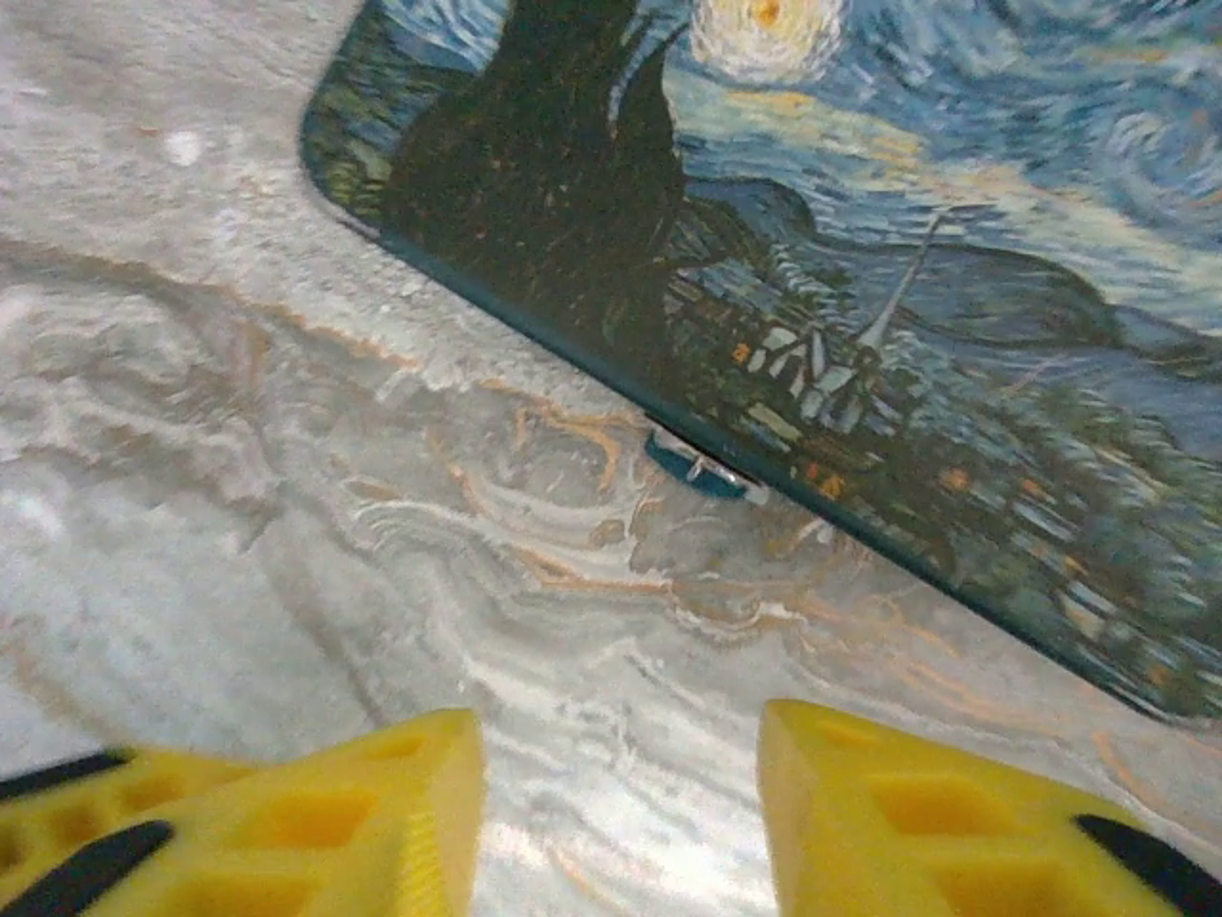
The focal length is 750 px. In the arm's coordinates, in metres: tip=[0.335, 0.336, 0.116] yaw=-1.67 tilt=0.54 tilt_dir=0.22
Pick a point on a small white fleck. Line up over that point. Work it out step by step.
Small white fleck: at (184, 144)
Going straight down, the gripper lands at: (692, 621)
Offset right in the image ≈ -0.144 m
Offset up in the image ≈ 0.134 m
Image right, in the arm's axes = (cos(yaw), sin(yaw)) = (cos(-1.67), sin(-1.67)) = (-0.099, -0.995)
Image up, in the arm's axes = (-sin(yaw), cos(yaw)) = (0.995, -0.099)
Move = offset right * image right + offset up * image up = -0.144 * (-0.099, -0.995) + 0.134 * (0.995, -0.099) = (0.148, 0.130) m
Target = tip + move = (0.335, 0.336) + (0.148, 0.130) = (0.483, 0.466) m
Distance to move = sqrt(0.148^2 + 0.130^2) = 0.197 m
Lined up already (within 0.02 m)? 0.197 >= 0.02, so no
